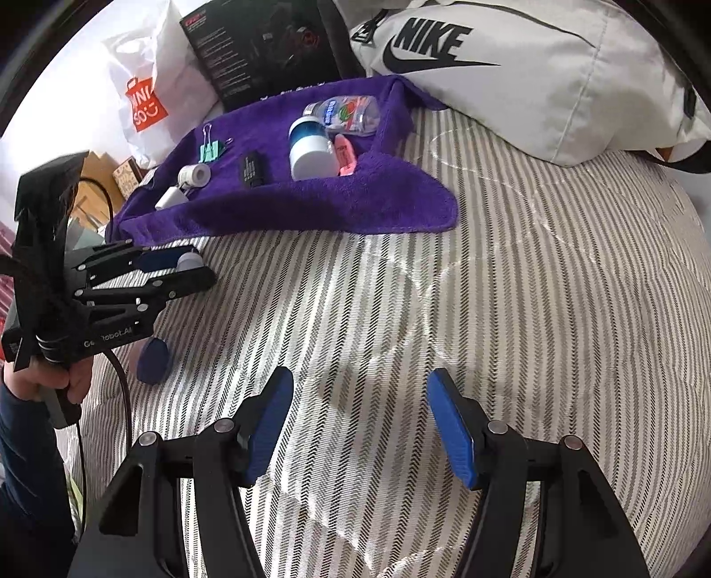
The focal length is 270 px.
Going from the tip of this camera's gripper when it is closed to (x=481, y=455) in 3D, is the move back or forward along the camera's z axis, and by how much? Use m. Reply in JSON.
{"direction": "back", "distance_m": 0.065}

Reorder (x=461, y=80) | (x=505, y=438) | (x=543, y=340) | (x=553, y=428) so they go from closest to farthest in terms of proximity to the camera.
(x=505, y=438), (x=553, y=428), (x=543, y=340), (x=461, y=80)

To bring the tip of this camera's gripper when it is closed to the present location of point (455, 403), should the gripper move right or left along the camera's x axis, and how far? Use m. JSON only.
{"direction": "right", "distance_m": 0.032}

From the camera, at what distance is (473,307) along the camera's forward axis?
0.135 m

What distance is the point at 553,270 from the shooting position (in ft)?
0.431

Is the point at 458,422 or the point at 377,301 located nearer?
the point at 458,422

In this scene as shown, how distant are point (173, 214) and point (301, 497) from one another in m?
0.238

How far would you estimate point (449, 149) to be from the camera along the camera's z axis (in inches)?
7.77

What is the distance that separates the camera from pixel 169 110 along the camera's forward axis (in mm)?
271

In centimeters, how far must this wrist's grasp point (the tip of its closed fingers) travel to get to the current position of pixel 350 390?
0.9

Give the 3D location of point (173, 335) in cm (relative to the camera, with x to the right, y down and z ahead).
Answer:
(-14.6, 2.6, 17.4)

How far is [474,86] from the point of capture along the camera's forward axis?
16.0 cm

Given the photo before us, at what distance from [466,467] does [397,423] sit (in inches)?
2.19

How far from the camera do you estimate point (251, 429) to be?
0.073 meters

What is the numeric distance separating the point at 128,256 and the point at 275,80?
326mm

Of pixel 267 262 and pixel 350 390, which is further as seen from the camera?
pixel 267 262

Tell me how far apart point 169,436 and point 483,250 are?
237mm

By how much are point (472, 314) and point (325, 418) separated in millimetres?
91

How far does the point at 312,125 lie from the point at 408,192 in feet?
0.379

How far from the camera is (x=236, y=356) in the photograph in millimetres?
153

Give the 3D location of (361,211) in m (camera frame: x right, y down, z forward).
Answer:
(0.000, -0.054, 0.155)

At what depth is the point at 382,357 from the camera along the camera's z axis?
0.134 metres

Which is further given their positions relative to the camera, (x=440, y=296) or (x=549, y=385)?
(x=440, y=296)

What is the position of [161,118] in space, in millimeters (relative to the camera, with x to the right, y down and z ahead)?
(-321, -295, 274)

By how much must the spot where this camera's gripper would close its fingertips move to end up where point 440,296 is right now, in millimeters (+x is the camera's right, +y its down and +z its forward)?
(41, -40, 12)

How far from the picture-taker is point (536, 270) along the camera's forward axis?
0.134m

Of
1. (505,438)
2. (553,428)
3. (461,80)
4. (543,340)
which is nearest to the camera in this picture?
(505,438)
